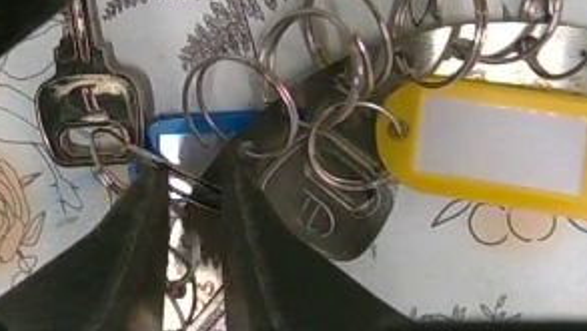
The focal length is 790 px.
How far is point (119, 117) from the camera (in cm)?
16.7
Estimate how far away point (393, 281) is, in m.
0.162
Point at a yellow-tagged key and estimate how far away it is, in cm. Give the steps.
Location: (509, 145)
Opposite edges: (507, 205), (525, 88)
Span in the image = √((525 − 507)² + (205 − 88)²) = 118 px
Physical span ≈ 2.2 cm
Depth = focal length × physical span ÷ span in the image = 790 × 2.2 ÷ 118 = 14.7 cm
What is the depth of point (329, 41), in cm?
15.5
